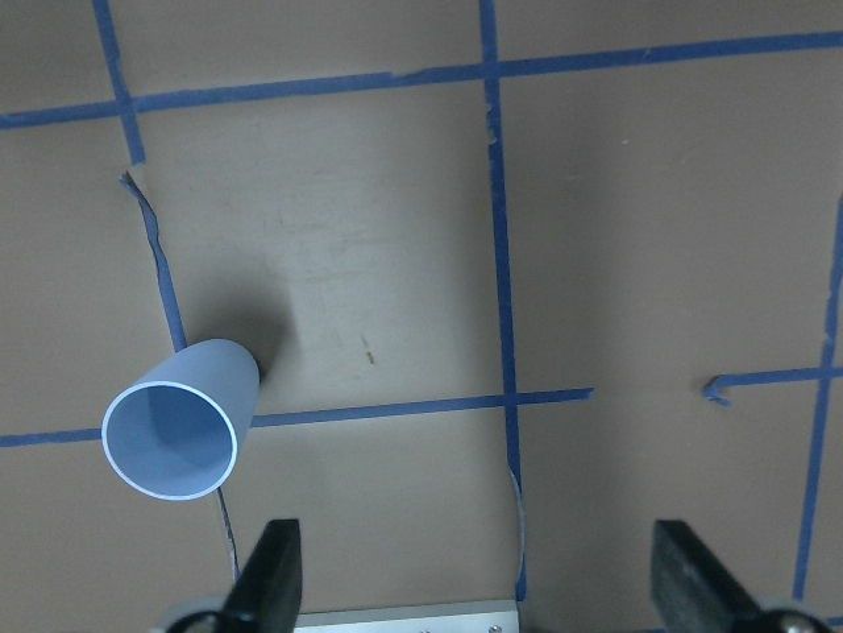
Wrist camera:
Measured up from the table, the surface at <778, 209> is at 0.000 meters.
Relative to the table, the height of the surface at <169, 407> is 0.041 meters.
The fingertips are 0.292 meters off the table.
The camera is 0.425 meters above the table.
